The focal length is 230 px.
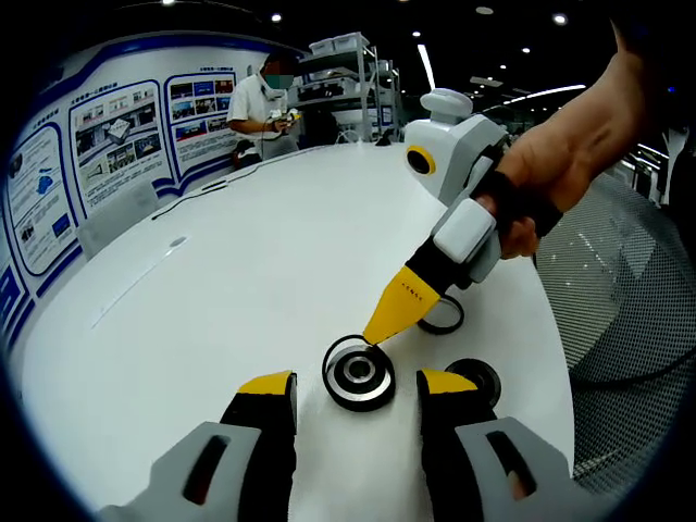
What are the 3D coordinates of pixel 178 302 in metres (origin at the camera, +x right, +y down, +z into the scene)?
(-0.214, 0.044, 0.220)

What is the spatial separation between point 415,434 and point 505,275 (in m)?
0.20

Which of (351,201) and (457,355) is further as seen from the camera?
(351,201)

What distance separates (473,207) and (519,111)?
599.5 centimetres

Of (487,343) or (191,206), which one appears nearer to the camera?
(487,343)

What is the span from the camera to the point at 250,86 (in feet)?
3.32

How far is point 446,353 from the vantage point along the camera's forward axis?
154 mm

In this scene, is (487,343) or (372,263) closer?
(487,343)

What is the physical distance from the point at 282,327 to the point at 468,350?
15.4cm

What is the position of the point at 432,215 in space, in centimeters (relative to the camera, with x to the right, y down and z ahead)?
(12.9, -8.4, 35.7)

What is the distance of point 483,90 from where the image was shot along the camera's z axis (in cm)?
346.5

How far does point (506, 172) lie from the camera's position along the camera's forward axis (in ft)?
0.37

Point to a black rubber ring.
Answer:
(359,373)

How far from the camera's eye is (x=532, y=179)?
4.46 inches

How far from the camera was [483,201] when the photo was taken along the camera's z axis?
4.32 inches

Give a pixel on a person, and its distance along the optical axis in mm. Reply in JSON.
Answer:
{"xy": [266, 103], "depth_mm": 1158}

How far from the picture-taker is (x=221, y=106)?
5.724 ft

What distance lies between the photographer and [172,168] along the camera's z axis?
60.14 inches

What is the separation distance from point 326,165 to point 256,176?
294 mm
